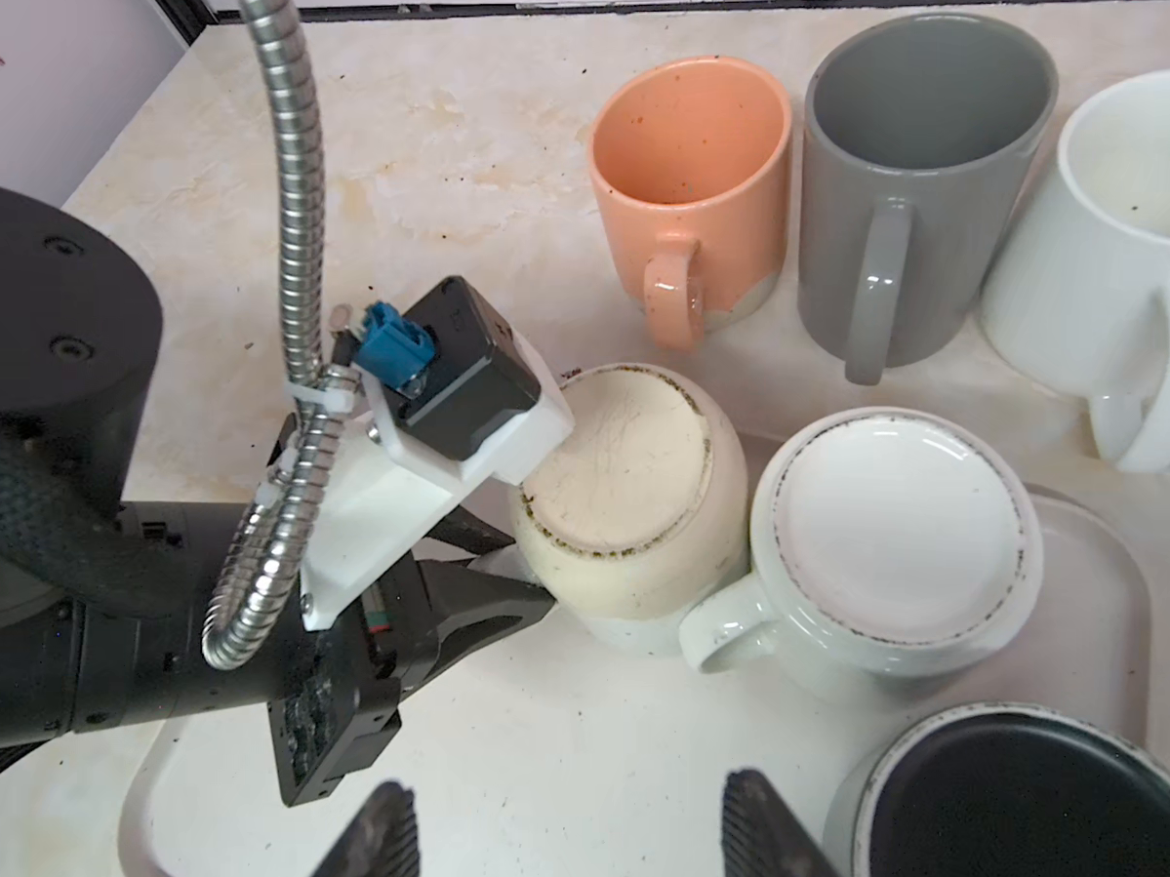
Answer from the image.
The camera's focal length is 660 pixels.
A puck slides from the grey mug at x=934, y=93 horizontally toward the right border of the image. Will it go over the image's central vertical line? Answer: no
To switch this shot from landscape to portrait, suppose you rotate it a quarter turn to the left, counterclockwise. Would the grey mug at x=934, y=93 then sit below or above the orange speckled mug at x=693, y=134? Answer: above
